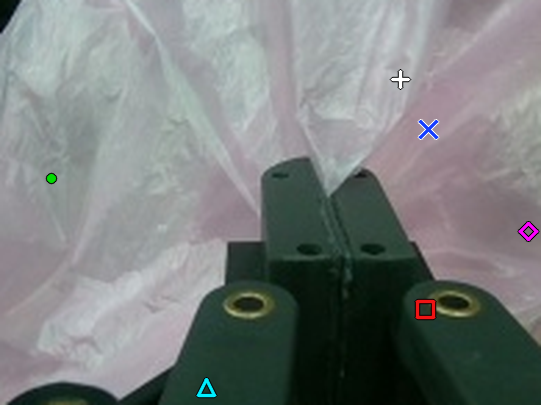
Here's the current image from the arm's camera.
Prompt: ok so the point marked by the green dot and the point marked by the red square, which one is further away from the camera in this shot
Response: the point marked by the green dot

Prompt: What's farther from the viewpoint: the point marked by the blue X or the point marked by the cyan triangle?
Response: the point marked by the blue X

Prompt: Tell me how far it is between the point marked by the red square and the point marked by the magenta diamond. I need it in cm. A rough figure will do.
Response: 5cm

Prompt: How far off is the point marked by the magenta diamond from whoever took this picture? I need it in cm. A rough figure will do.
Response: 11cm

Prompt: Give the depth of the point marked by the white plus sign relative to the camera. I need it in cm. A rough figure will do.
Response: 12cm

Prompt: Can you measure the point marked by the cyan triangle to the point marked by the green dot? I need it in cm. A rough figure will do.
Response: 10cm

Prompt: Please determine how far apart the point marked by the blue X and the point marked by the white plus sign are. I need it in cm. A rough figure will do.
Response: 1cm

